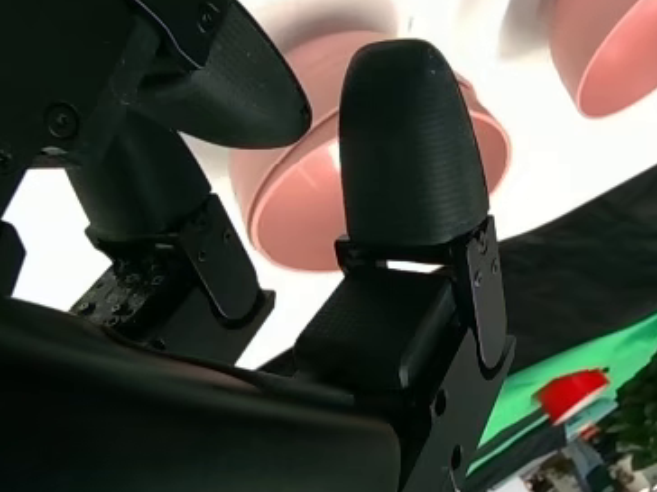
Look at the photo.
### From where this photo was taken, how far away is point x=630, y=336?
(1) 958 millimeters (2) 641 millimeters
(1) 958 millimeters

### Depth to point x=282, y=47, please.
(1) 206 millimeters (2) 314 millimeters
(2) 314 millimeters

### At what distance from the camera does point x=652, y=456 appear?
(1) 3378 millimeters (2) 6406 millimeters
(1) 3378 millimeters

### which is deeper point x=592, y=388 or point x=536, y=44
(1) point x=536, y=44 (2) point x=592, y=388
(2) point x=592, y=388

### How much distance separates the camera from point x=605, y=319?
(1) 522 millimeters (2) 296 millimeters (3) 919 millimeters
(3) 919 millimeters

